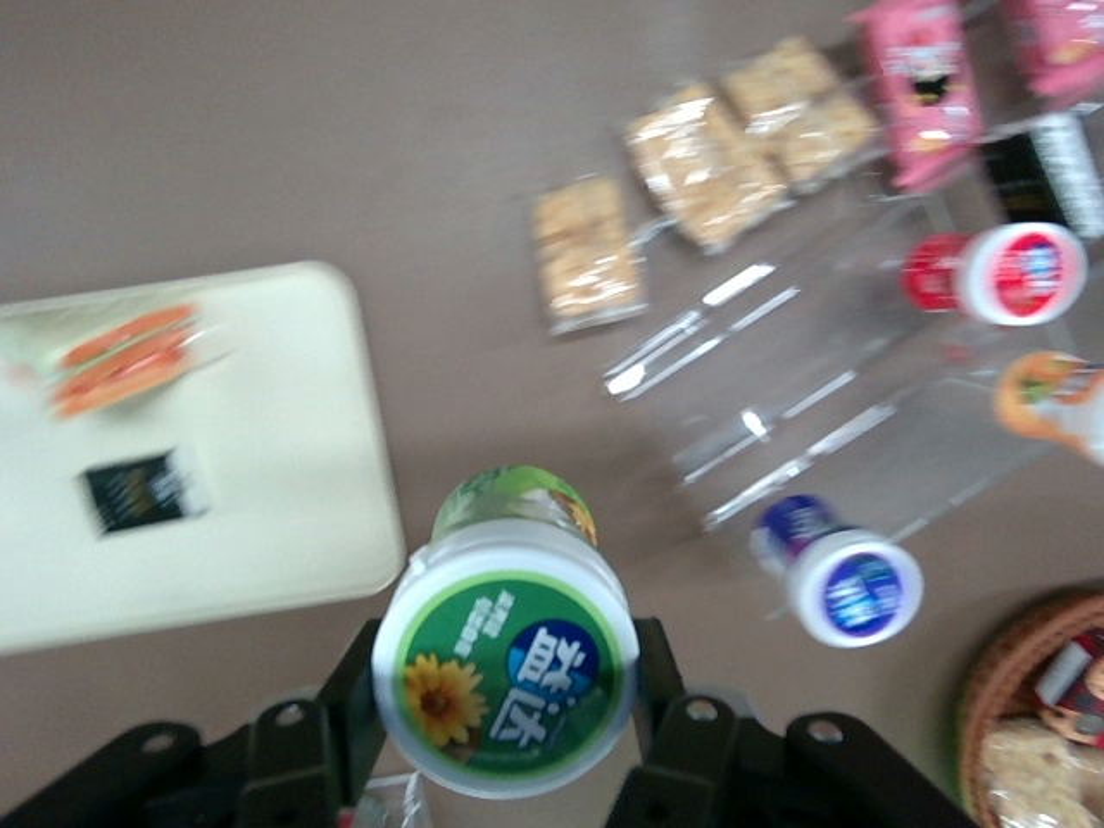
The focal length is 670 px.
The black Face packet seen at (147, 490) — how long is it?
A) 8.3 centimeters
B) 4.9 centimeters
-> A) 8.3 centimeters
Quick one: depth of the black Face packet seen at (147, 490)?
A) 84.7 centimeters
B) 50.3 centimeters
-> B) 50.3 centimeters
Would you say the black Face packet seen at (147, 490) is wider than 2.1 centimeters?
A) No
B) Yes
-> B) Yes
